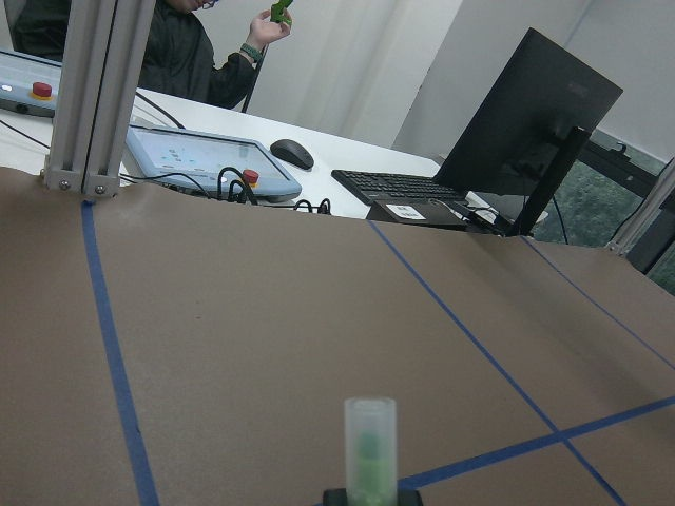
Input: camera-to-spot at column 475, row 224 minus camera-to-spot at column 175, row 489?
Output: 87.0 centimeters.
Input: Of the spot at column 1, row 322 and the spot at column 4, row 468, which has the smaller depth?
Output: The spot at column 4, row 468.
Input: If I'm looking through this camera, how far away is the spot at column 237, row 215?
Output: 60.4 centimeters.
